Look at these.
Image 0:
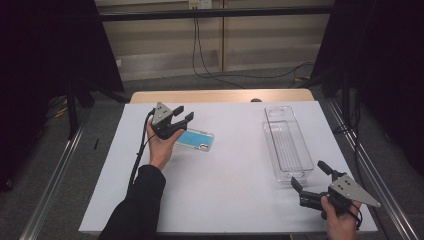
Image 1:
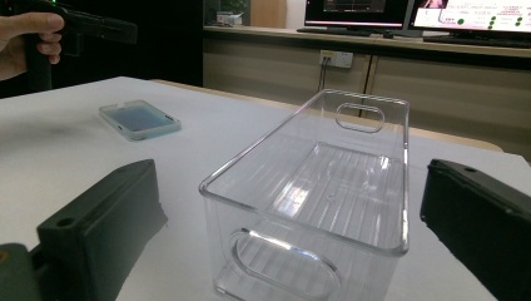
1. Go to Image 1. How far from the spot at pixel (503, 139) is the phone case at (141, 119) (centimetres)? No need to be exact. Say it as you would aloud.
one hundred sixty centimetres
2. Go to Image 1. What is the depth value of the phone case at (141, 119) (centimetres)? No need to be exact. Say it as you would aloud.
forty-two centimetres
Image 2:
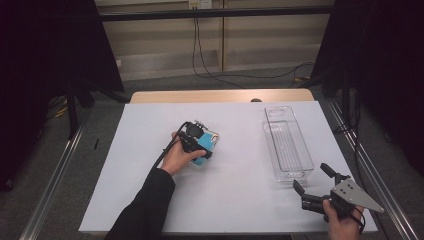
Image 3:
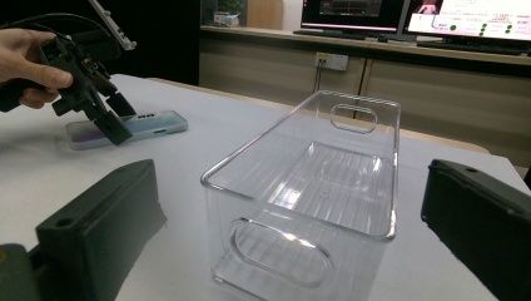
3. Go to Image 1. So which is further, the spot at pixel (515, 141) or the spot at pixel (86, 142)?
the spot at pixel (515, 141)
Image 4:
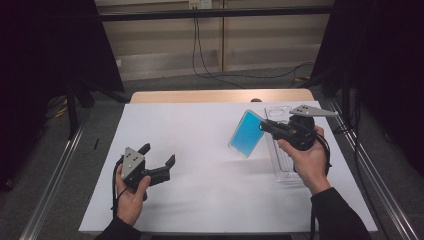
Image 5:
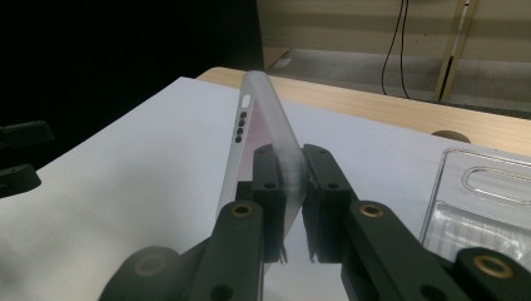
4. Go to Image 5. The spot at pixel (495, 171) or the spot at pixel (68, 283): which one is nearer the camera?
the spot at pixel (495, 171)
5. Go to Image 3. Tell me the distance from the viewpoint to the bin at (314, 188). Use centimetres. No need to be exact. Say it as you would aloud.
twenty-eight centimetres
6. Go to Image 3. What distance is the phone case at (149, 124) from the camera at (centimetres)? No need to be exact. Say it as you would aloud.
thirty-eight centimetres
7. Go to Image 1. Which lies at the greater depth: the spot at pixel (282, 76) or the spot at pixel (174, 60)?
the spot at pixel (282, 76)
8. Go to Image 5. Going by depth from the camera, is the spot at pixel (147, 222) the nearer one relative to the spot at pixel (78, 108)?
yep
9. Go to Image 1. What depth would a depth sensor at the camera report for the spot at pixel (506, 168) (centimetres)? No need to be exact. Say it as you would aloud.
thirty-three centimetres
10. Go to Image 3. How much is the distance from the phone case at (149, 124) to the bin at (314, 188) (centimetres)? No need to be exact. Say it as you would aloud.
twenty-five centimetres
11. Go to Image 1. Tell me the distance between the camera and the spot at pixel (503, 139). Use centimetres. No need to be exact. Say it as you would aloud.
one hundred thirty centimetres
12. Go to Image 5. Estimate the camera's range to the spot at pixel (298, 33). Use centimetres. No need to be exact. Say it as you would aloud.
one hundred fifty-seven centimetres
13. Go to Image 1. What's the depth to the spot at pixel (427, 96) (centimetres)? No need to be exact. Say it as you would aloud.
one hundred thirty-six centimetres
